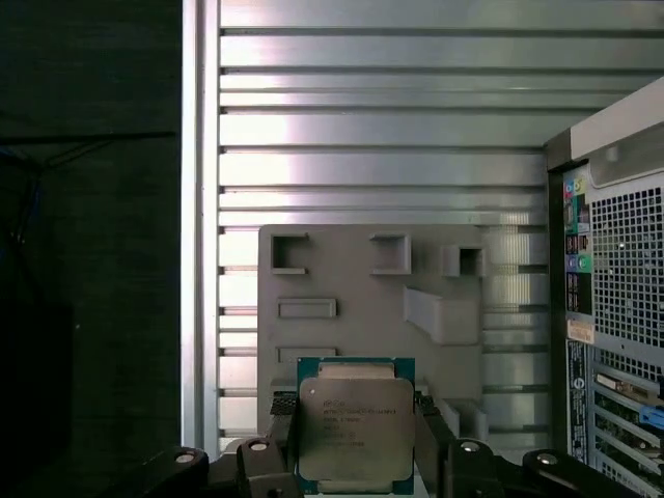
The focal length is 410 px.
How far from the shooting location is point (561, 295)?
0.39 metres

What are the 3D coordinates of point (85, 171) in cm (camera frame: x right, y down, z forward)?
(-73.8, -24.6, 123.3)

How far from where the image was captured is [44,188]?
1231mm

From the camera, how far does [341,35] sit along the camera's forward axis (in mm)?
412

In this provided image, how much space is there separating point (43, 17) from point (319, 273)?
1431 millimetres

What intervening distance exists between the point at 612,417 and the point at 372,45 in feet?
1.34

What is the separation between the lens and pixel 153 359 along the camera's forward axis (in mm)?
1218

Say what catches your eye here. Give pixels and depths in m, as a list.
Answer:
- cpu (355, 422): 0.151 m
- grey fixture plate (353, 274): 0.400 m

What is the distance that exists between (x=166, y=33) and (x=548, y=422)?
54.59 inches

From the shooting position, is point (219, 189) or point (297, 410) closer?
point (297, 410)

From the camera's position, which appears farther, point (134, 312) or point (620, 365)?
point (134, 312)

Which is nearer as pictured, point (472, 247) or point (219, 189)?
point (472, 247)

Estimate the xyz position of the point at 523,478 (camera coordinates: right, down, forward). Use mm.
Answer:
(51, 60, 108)

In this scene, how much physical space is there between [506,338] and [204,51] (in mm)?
418

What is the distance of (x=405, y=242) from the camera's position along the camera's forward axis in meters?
0.36

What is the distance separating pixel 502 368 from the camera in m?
0.41

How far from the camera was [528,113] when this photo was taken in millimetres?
412

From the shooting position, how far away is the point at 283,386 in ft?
1.25
